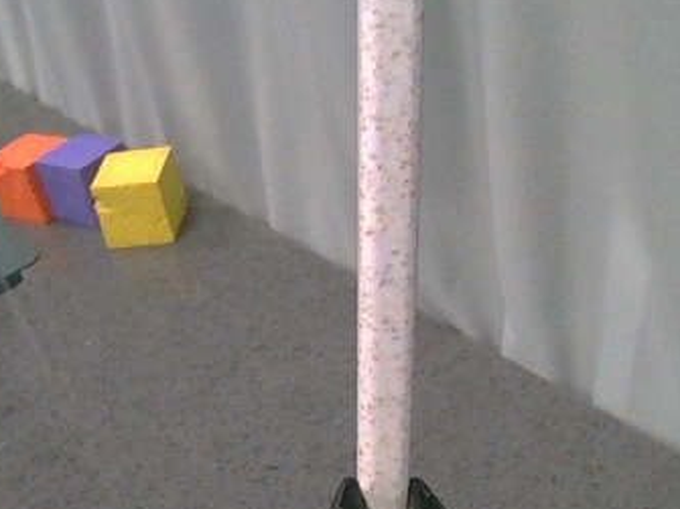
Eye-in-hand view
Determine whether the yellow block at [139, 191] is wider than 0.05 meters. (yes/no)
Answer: Yes
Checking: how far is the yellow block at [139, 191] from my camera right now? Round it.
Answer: 65 centimeters
